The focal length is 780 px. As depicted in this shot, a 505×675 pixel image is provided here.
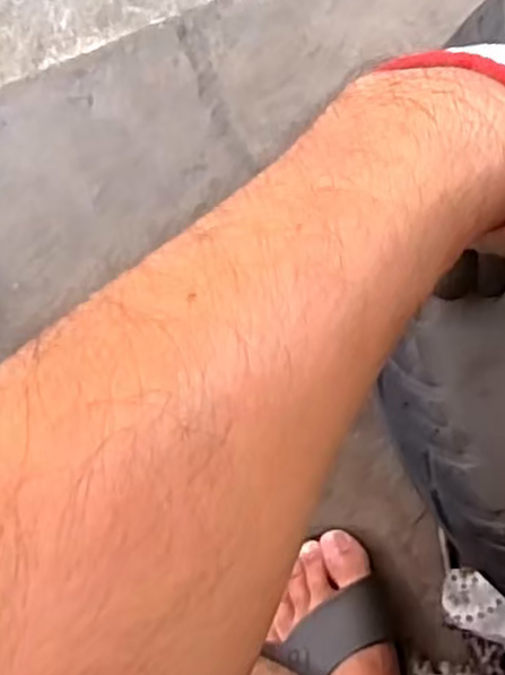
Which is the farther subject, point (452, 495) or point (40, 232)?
point (40, 232)

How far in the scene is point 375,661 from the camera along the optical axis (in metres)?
0.512

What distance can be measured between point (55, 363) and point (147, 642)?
51 mm

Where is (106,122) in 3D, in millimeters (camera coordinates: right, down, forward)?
(-115, -169, 615)

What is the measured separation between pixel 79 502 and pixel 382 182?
0.326 feet

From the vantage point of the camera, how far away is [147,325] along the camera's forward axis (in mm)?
150

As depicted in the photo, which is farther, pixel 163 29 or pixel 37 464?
pixel 163 29

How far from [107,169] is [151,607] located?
1.720 ft

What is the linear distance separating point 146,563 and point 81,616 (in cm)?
1.3

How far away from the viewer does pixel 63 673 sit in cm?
11.6

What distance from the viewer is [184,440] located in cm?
13.8

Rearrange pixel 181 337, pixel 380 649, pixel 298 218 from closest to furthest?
pixel 181 337 < pixel 298 218 < pixel 380 649

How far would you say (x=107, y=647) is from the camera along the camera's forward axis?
0.398 feet

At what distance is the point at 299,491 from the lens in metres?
0.157

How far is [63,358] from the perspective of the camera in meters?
0.142

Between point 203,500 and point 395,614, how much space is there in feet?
1.564

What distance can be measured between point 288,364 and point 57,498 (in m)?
0.051

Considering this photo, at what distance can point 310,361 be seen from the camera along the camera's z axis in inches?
6.13

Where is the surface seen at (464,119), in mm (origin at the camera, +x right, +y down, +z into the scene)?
(52, -54, 193)

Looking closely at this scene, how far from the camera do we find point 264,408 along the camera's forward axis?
0.486 ft

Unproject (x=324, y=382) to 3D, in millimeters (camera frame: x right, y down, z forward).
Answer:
(15, 9, 159)

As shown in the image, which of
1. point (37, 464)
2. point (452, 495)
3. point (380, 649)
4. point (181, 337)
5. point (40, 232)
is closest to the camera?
point (37, 464)

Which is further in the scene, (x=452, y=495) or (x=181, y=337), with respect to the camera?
(x=452, y=495)
